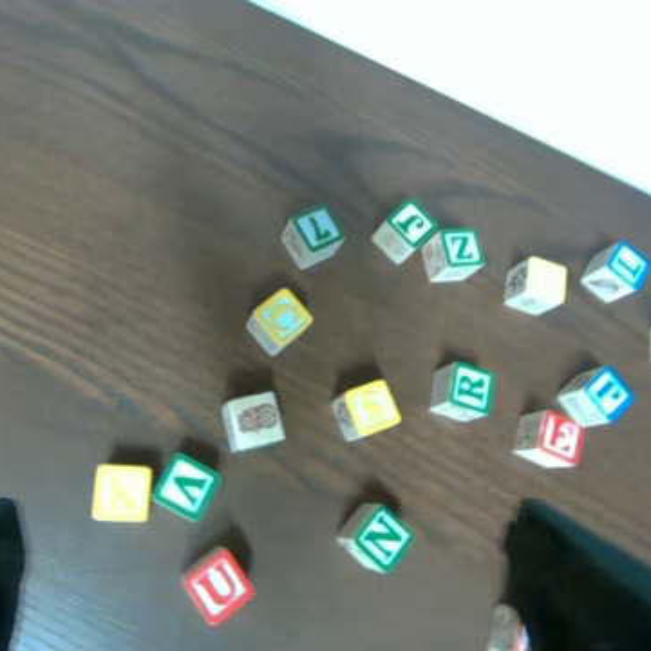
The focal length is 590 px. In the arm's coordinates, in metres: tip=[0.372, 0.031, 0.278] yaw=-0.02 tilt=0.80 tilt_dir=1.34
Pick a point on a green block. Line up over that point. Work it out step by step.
Green block: pixel (190, 480)
Where the gripper would land: (162, 525)
Error right in the picture ≈ 0.013 m
Error up in the picture ≈ 0.025 m
Picture right, in the arm's axes = (cos(yaw), sin(yaw)) = (cos(-0.02), sin(-0.02)) = (1.000, -0.020)
Picture up, in the arm's axes = (-sin(yaw), cos(yaw)) = (0.020, 1.000)
Move = error right × picture right + error up × picture up = 0.013 × (1.000, -0.020) + 0.025 × (0.020, 1.000) = (0.013, 0.025) m
New position = tip + move = (0.372, 0.031) + (0.013, 0.025) = (0.385, 0.056) m
Distance to move = √(0.013² + 0.025²) = 0.028 m
Already lined up (within 0.02 m)? 0.028 ≥ 0.02, so no
